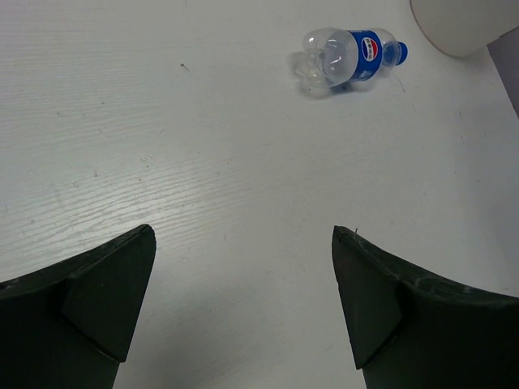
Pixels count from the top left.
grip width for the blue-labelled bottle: 5.3 centimetres
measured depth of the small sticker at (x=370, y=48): 35.8 centimetres
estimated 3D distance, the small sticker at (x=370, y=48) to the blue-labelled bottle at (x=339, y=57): 3.8 centimetres
